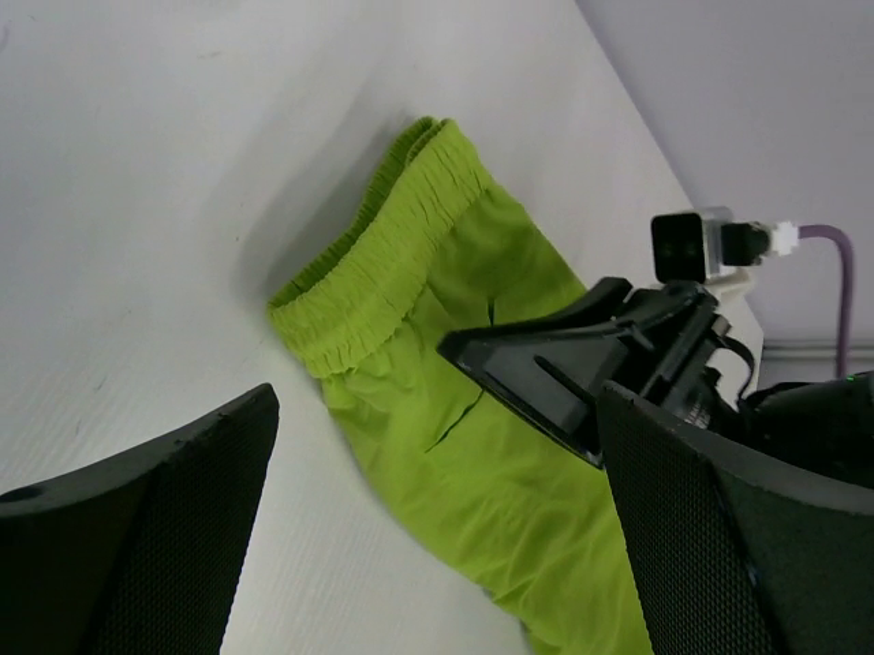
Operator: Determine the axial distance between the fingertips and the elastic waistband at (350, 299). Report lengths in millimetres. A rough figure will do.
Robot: About 102 mm, forward only.
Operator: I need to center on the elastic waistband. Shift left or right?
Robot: Looks like left.
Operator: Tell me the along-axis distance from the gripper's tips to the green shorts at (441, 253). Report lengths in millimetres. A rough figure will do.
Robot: Approximately 178 mm.
